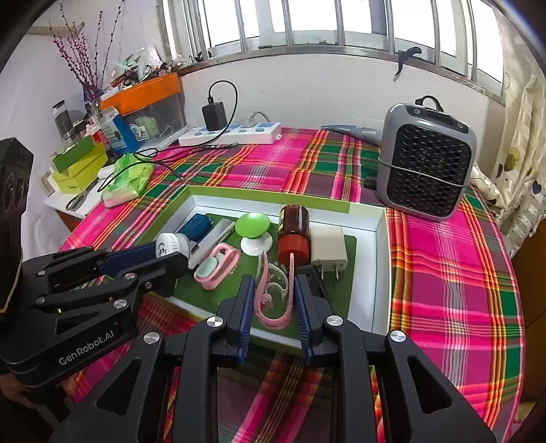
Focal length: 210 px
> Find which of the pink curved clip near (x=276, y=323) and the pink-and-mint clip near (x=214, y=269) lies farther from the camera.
Farther: the pink-and-mint clip
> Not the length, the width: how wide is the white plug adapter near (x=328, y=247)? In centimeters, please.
3.2 centimeters wide.
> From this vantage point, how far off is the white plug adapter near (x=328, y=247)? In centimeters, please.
Looks like 18.2 centimeters.
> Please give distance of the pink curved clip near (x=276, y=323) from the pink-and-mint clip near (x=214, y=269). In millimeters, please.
approx 90 millimeters
